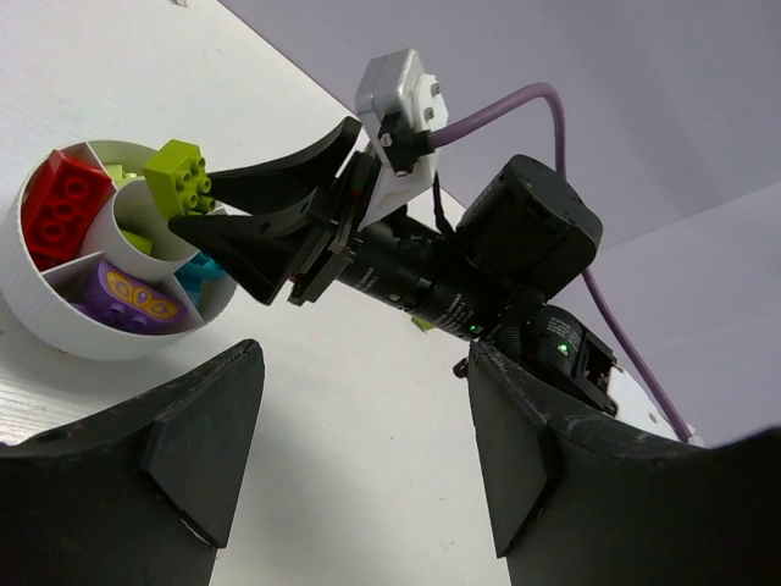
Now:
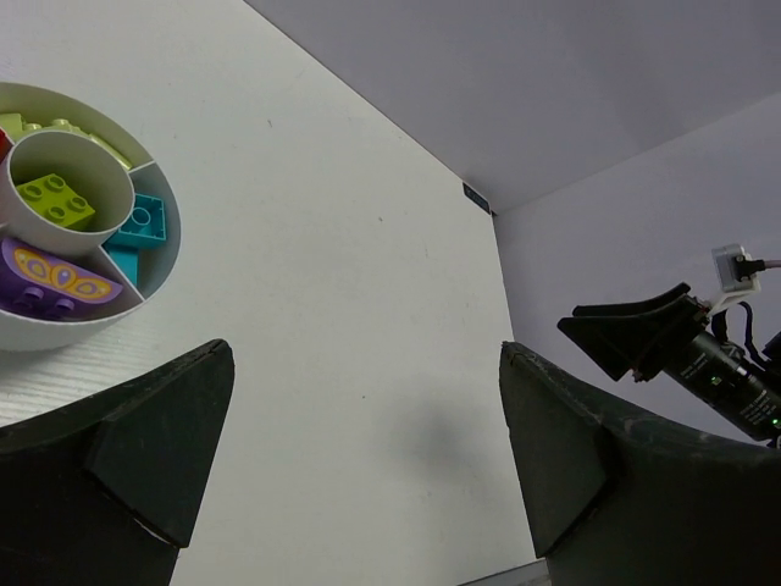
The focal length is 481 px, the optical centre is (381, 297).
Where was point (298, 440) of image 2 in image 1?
[327, 470]
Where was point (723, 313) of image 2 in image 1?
moved
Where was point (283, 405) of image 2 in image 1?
[315, 436]
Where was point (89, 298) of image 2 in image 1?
[160, 317]
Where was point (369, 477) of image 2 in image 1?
[392, 516]
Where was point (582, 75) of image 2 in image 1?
[618, 144]
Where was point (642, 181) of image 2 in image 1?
[681, 246]
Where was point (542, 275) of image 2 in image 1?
hidden
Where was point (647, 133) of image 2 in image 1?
[686, 200]
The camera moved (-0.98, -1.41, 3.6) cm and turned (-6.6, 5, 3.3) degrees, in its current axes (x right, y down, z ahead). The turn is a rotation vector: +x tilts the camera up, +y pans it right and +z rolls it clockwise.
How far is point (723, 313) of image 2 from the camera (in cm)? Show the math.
In image 1: it moved, so can't triangulate
Depth ≈ 45.7 cm
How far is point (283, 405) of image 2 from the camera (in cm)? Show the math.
In image 1: (315, 436)
Lens distortion: small
Without the rotation = (315, 436) rotated by (6.6, -5, -3.3) degrees = (280, 384)
Parallax in y = 384 − 405 = -21 px
Pixels from centre = 384 − 297 = 87 px
Depth = (focal length × move down − pixels from centre × move ahead) ÷ parallax = (481 × (-1.41) − 87 × 3.6) ÷ (-21) = (-678.21 − 313.2) ÷ (-21) = -991.41 ÷ (-21) = 47.2 cm
